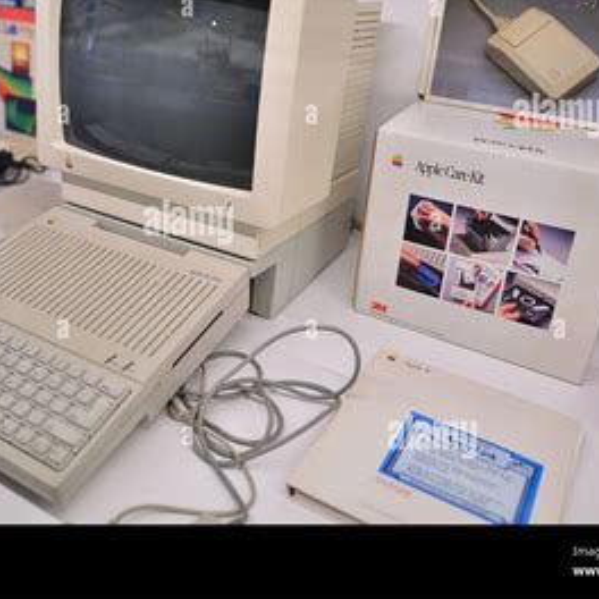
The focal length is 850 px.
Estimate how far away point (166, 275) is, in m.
0.807
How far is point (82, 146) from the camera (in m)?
0.897
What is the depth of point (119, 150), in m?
0.875
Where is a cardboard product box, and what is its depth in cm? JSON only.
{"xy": [498, 234], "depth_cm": 79.1}
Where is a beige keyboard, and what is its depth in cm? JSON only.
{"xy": [1, 380], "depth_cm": 71.4}
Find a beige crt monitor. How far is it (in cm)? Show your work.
Position in the image: (232, 71)
Opposite edges: (41, 35), (359, 144)
Size in the image = √((359 - 41)² + (144 - 35)²) = 336 px
True size ≈ 32.3 cm
Distance from the camera = focal length × true size / size in the image = 850 × 32.3 / 336 = 81.7 cm
